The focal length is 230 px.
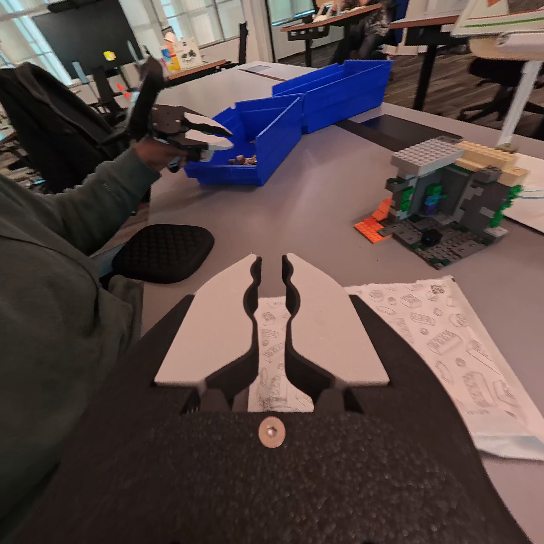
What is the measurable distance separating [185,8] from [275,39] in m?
1.970

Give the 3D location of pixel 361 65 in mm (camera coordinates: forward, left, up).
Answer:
(712, -279, 645)

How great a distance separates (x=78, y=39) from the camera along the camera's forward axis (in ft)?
12.240

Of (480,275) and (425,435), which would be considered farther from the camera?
(480,275)

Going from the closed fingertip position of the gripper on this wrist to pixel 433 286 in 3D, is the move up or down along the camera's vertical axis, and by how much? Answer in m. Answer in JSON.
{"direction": "down", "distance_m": 0.026}

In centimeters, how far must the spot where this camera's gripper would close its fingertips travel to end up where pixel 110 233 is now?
46.3

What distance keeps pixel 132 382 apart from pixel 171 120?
48.5 centimetres

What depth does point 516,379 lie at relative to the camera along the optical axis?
0.192 metres

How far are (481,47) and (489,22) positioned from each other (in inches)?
1.02

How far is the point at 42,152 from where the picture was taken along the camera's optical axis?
99.0 cm

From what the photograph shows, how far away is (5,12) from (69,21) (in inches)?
50.19

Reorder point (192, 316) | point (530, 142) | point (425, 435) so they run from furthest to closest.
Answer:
point (530, 142) → point (192, 316) → point (425, 435)

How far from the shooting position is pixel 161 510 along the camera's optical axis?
39 mm

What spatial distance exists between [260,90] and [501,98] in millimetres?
1945

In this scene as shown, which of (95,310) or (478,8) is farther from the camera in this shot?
(478,8)

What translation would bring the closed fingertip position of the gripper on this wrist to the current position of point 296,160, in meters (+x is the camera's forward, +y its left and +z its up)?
(0.426, -0.062, 0.271)

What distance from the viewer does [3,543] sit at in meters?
0.173

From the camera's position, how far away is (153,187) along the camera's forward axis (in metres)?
0.632

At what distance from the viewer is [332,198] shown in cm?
42.9

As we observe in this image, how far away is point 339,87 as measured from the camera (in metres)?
0.609

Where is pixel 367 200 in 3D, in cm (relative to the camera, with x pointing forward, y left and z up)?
(40.4, -17.0, 12.7)

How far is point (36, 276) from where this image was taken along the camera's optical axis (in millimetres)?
226

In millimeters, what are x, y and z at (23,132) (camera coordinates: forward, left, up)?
(941, 1025, 576)

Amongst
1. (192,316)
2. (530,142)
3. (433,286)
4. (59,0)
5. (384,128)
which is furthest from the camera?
(59,0)

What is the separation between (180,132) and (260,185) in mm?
182

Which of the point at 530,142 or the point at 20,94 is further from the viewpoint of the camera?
the point at 20,94

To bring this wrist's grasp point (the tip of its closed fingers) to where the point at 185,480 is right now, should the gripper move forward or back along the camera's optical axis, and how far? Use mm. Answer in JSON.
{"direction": "back", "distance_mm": 101}
